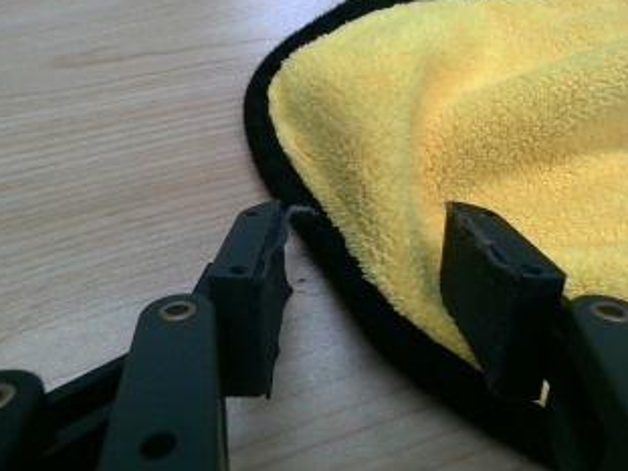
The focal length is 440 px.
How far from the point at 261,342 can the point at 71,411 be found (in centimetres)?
2.9

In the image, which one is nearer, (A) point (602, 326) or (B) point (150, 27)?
(A) point (602, 326)

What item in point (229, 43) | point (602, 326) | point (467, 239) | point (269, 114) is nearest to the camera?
point (602, 326)

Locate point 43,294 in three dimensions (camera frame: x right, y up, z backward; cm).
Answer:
(-6.7, -1.5, -11.0)

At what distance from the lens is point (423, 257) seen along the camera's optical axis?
0.095 m

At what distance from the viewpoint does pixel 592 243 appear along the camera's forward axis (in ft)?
0.330

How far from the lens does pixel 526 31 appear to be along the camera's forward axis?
0.491ft

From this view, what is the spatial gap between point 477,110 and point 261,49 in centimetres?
8.0

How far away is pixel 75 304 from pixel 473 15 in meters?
0.149

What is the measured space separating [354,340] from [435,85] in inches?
2.61

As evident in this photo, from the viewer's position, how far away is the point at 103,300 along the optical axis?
109 mm

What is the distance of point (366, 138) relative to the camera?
3.82 inches

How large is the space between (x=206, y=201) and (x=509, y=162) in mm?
80

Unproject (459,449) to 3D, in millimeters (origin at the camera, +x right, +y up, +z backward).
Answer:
(31, -46, -94)

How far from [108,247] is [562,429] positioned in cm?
10.8

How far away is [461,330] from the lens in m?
0.084

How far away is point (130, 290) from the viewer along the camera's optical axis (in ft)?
0.362

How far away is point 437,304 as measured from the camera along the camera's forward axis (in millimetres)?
91

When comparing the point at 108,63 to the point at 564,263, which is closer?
the point at 564,263

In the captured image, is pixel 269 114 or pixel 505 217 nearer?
pixel 505 217

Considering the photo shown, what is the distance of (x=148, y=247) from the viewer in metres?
0.116

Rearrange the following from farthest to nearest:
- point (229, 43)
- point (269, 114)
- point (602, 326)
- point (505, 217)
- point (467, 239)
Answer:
point (229, 43) > point (269, 114) > point (505, 217) > point (467, 239) > point (602, 326)

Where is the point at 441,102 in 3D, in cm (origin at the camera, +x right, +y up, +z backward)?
(3.2, 3.4, -11.0)
